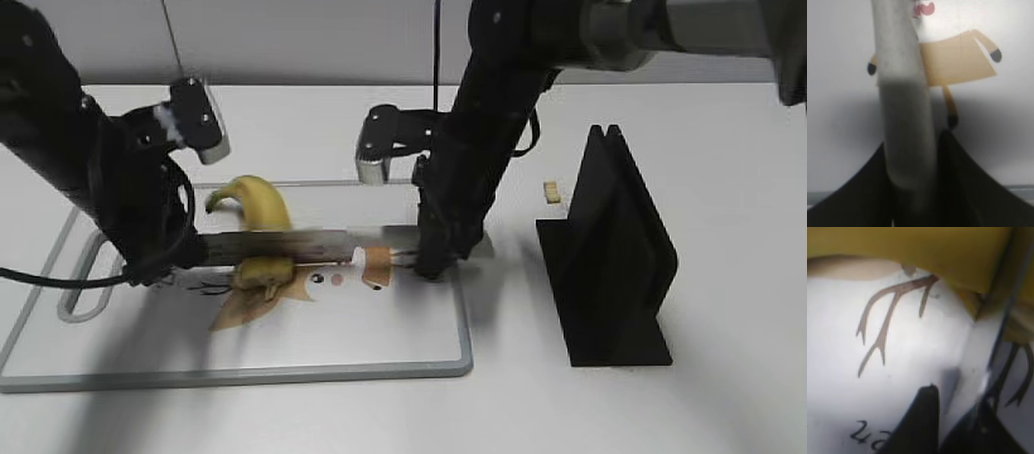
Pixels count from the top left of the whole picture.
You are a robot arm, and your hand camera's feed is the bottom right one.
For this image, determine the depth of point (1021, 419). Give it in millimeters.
About 143 millimeters.
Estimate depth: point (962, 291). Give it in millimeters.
I'd say 138 millimeters.
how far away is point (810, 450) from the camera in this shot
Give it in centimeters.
It's roughly 15.4 centimeters from the lens.
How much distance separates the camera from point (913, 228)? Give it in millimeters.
Point (913, 228) sits about 107 millimeters away.
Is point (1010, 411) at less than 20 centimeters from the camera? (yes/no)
yes
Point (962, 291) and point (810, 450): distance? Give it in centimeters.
That's roughly 8.7 centimeters.
